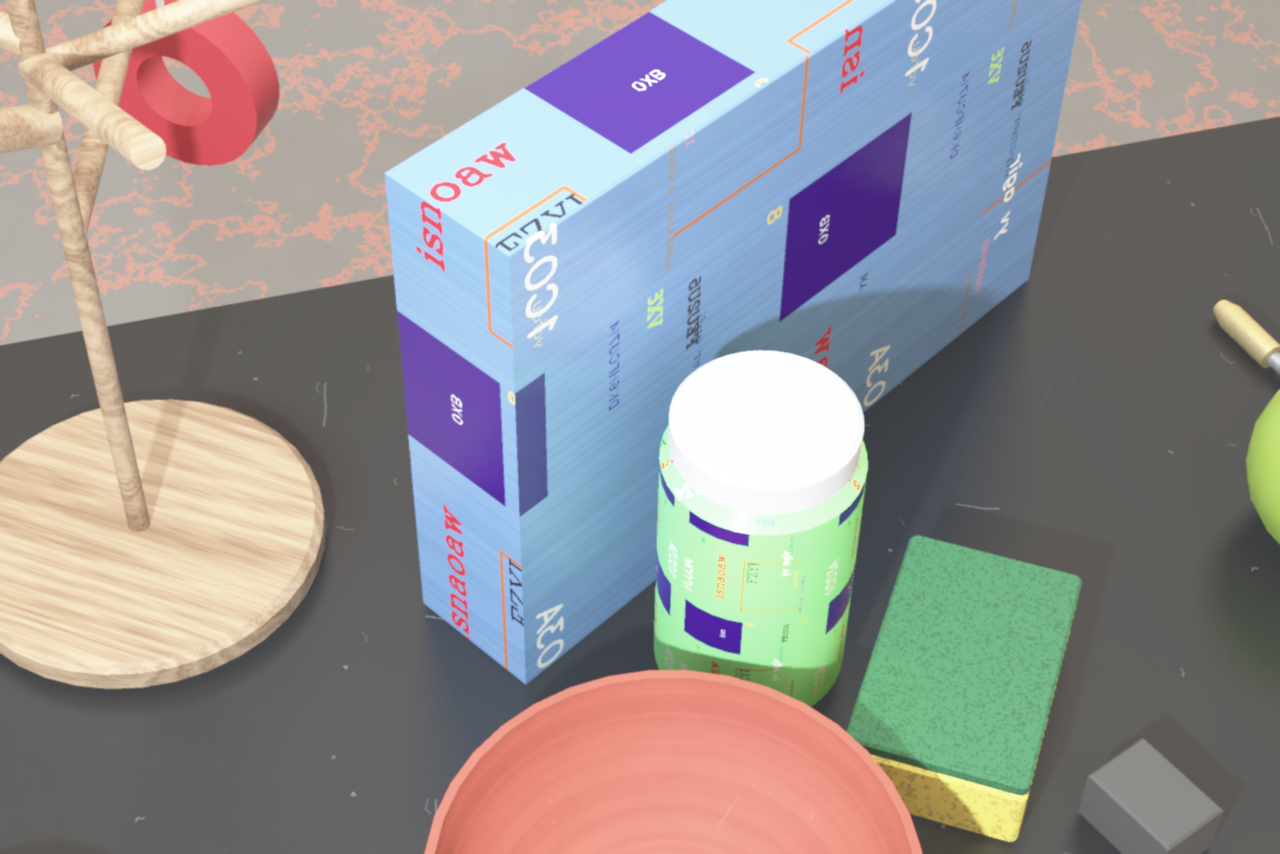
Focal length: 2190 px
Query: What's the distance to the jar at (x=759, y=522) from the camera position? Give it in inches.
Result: 27.3 inches.
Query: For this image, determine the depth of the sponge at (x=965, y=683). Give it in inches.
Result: 29.3 inches.
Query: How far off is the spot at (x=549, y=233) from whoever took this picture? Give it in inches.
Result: 25.4 inches.
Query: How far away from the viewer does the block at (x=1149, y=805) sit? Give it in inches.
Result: 28.5 inches.
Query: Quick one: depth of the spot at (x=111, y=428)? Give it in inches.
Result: 30.4 inches.
